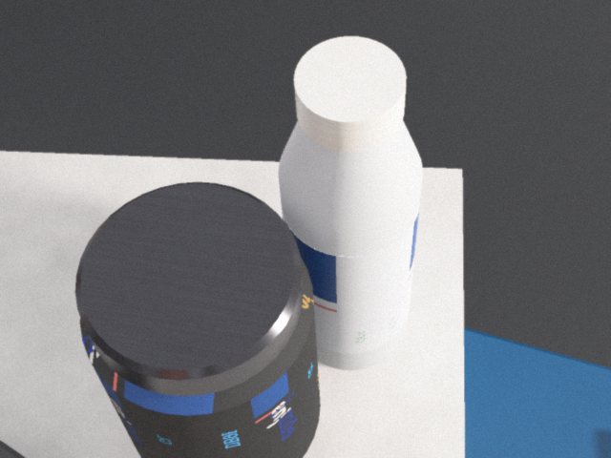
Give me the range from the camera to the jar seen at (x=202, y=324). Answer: In camera coordinates, the jar seen at (x=202, y=324) has a depth of 27.3 centimetres.
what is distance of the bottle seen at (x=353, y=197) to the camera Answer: From the viewpoint of this photo, the bottle seen at (x=353, y=197) is 28.6 centimetres away.
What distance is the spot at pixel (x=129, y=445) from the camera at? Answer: The distance from the camera to the spot at pixel (x=129, y=445) comes out to 36.5 centimetres.
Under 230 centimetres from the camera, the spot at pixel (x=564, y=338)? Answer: yes
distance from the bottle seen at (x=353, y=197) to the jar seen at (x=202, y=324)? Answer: The bottle seen at (x=353, y=197) and the jar seen at (x=202, y=324) sit about 5.6 centimetres from each other.
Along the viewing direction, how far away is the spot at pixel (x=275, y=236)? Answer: Looking through the camera, the spot at pixel (x=275, y=236) is about 28.7 centimetres away.
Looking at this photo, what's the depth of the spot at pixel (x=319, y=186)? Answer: The spot at pixel (x=319, y=186) sits 28.6 centimetres from the camera.
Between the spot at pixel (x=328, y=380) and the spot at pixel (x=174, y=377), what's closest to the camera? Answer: The nearer to the camera, of the spot at pixel (x=328, y=380) and the spot at pixel (x=174, y=377), is the spot at pixel (x=174, y=377).
